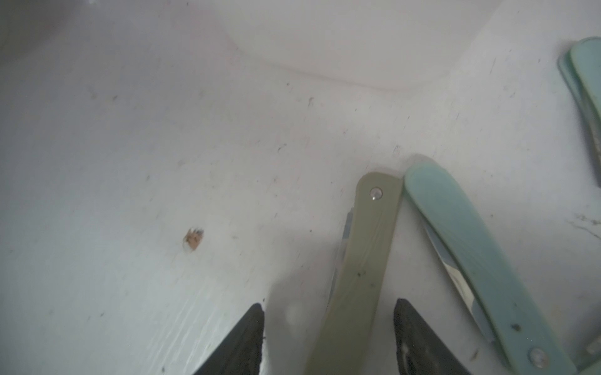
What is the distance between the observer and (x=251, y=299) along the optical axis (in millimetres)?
100

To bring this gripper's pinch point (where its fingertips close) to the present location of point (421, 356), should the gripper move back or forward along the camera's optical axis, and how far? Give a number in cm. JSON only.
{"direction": "back", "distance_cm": 3.0}

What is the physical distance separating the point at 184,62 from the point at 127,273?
0.398 feet

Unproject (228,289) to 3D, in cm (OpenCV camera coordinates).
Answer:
(-3.8, 4.4, 10.2)

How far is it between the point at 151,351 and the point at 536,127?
217mm

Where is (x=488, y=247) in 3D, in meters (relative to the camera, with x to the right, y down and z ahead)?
(0.080, 0.023, 0.092)

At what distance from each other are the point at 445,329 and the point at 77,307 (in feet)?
0.580

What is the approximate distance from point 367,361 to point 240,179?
99 millimetres

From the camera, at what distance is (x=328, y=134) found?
116 mm

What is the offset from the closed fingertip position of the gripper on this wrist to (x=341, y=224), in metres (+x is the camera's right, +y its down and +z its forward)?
(0.012, -0.036, 0.010)

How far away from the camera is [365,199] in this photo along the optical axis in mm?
99

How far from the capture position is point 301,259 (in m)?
0.102

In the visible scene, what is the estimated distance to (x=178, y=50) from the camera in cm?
13.9

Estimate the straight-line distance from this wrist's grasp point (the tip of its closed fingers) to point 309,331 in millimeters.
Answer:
8

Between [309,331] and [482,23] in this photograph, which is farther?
[482,23]

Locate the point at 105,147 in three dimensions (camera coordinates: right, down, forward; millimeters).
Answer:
(-122, -25, 127)

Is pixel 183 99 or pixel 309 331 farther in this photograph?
pixel 183 99

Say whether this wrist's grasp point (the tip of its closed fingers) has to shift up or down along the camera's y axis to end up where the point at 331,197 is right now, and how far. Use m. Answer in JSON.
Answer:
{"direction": "up", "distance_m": 0.049}

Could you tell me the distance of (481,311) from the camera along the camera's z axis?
85 mm

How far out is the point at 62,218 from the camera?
11.9 centimetres

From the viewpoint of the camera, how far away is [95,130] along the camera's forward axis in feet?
0.427

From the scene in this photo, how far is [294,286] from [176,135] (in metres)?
0.105

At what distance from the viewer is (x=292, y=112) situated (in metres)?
0.121

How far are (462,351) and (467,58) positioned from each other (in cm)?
14.0

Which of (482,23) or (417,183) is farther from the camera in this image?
(482,23)
